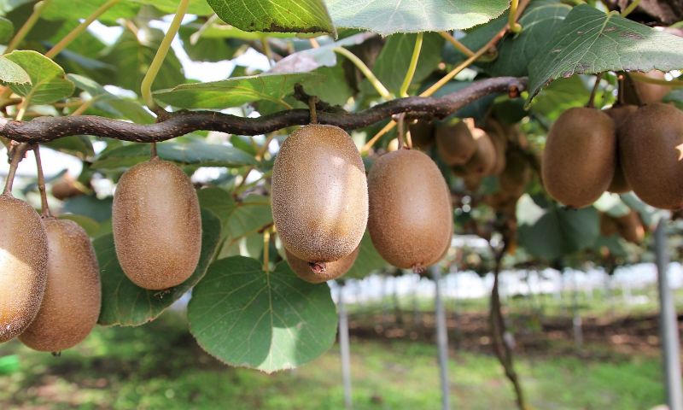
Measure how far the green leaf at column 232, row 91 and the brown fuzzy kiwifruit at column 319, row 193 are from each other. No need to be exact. About 0.09 m.
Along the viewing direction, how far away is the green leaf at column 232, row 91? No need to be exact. About 0.41 m.
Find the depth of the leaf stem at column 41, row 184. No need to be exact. About 0.40 m.
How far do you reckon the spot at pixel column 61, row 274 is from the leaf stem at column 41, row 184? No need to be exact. About 0.05 m.
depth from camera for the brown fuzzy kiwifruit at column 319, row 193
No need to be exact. About 0.36 m.
